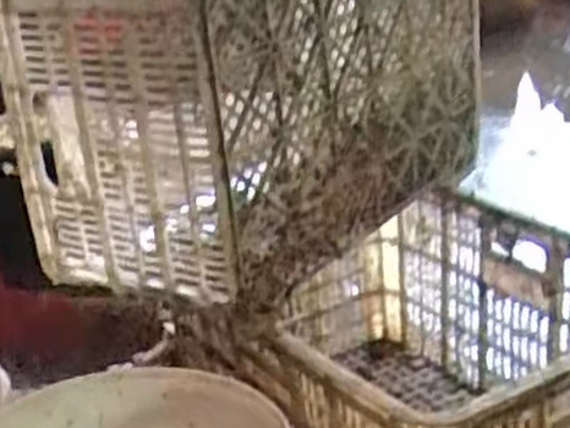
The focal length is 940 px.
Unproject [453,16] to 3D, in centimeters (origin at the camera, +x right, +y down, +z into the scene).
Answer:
(22.7, -26.8, 129.7)

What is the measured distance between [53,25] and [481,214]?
25.19 inches

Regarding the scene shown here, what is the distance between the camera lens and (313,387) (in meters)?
1.018

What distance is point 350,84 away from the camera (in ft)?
3.639

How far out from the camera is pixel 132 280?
108.2 centimetres

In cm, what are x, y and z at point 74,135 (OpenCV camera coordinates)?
(-24.2, -9.1, 106.6)

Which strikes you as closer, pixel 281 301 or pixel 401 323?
pixel 281 301

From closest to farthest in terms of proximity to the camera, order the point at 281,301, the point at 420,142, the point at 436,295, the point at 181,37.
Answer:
the point at 181,37, the point at 281,301, the point at 420,142, the point at 436,295

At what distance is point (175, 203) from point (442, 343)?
65.0cm

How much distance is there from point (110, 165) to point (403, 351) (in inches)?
27.29

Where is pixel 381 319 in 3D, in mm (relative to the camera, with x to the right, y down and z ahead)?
(156, 172, 1550)

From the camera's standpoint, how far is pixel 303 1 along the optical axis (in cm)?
99.9

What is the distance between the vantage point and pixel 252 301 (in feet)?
3.334

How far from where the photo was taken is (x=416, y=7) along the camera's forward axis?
1206 mm

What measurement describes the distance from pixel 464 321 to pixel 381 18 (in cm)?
51.3

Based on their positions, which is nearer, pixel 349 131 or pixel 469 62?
pixel 349 131

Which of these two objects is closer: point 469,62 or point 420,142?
point 420,142

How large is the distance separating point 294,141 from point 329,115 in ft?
0.220

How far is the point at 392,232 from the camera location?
147.6 cm

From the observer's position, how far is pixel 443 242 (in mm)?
1399

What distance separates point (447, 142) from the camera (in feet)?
4.221

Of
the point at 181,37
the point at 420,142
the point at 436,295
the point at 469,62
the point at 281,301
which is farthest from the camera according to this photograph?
the point at 436,295

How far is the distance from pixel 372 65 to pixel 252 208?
267mm
